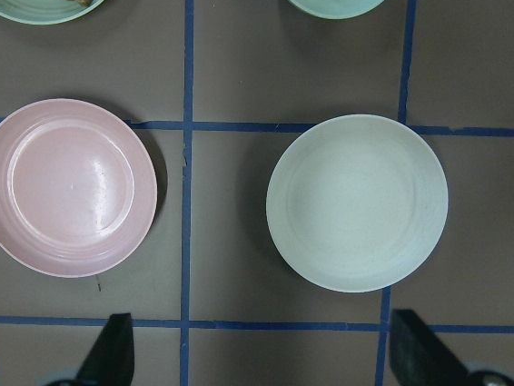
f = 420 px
Aligning the fingers with the pink plate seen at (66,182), as seen in the wrist camera, takes a vertical move of 0.3 in up.
The along-axis distance from the fingertips to the pink plate works out to 13.2 in.
To reach the pink plate, the hand has to go left.
